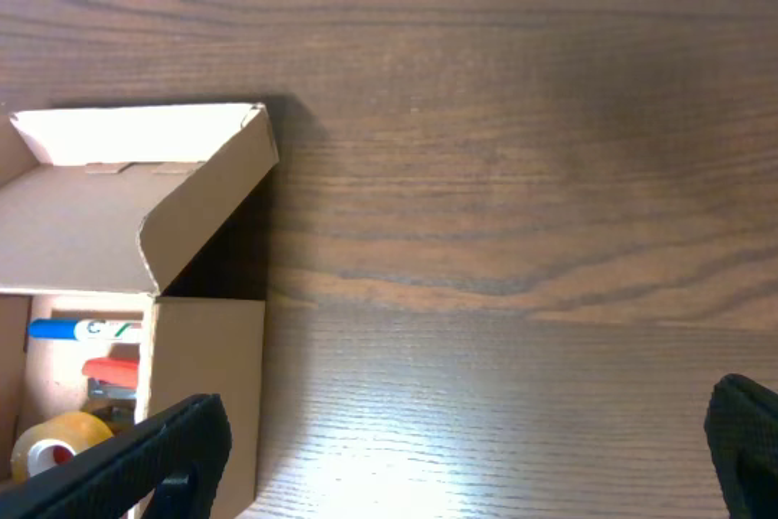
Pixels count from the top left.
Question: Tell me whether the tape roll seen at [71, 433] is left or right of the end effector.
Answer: left

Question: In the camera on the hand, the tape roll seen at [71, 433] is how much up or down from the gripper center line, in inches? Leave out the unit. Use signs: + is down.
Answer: 5.9

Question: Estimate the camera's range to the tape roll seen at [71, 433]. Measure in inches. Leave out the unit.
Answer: 11.4

